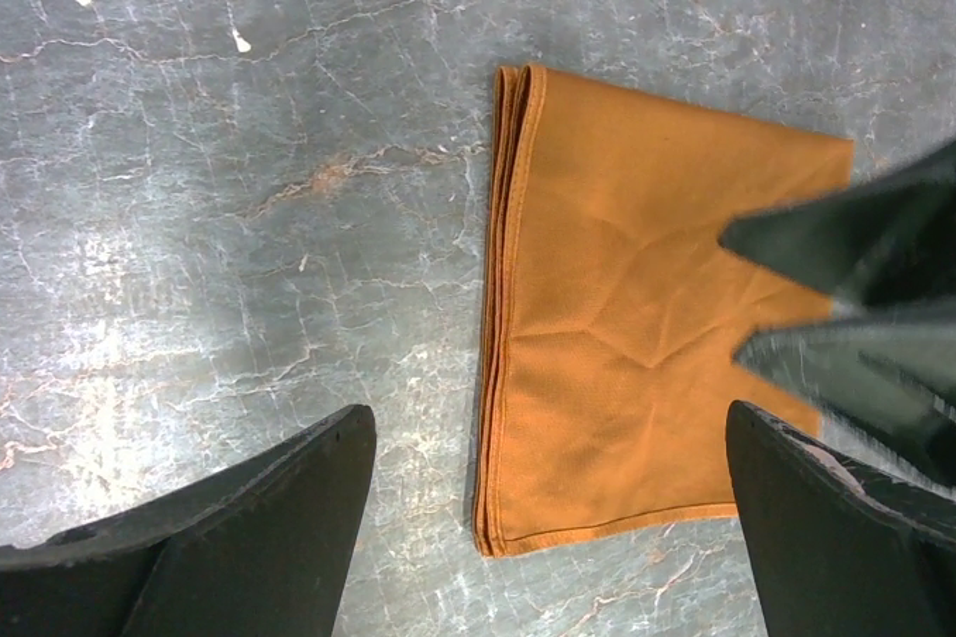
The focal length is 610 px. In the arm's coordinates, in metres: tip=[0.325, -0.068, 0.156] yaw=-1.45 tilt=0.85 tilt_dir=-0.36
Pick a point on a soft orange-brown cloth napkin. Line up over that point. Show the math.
Soft orange-brown cloth napkin: at (622, 309)
Where the gripper would land: (398, 338)
Error right in the picture ≈ 0.122 m
Error up in the picture ≈ 0.006 m
Picture right, in the arm's axes = (cos(yaw), sin(yaw)) = (cos(-1.45), sin(-1.45)) = (0.121, -0.993)
Picture up, in the arm's axes = (-sin(yaw), cos(yaw)) = (0.993, 0.121)
Move = error right × picture right + error up × picture up = 0.122 × (0.121, -0.993) + 0.006 × (0.993, 0.121) = (0.021, -0.120) m
New position = tip + move = (0.325, -0.068) + (0.021, -0.120) = (0.346, -0.188) m
Length of the move = √(0.021² + (-0.120)²) = 0.122 m
Lined up already (within 0.02 m)? 0.122 ≥ 0.02, so no
